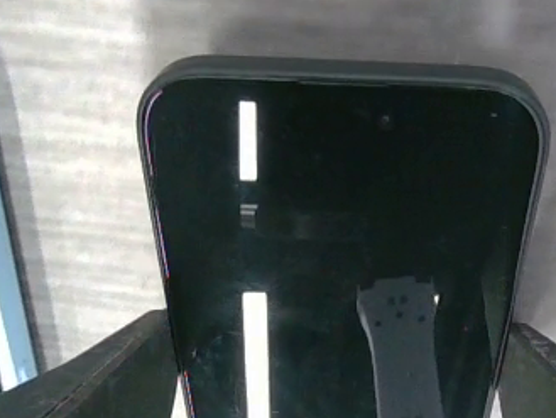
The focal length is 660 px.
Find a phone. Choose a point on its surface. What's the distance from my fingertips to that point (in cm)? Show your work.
Where the fingertips would meet: pixel (336, 335), depth ≈ 14.9 cm
Phone: pixel (343, 205), depth ≈ 12.3 cm
Ahead = object depth - fingertip depth = 12.3 - 14.9 = -2.6 cm
Right of the fingertips ≈ 0.2 cm
Down from the fingertips ≈ -2.7 cm
Distance = √(ahead² + right² + down²) = √((-2.6)² + 0.2² + (-2.7)²) = 3.8 cm
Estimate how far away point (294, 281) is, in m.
0.134
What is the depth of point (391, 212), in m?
0.124
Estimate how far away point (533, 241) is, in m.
0.136
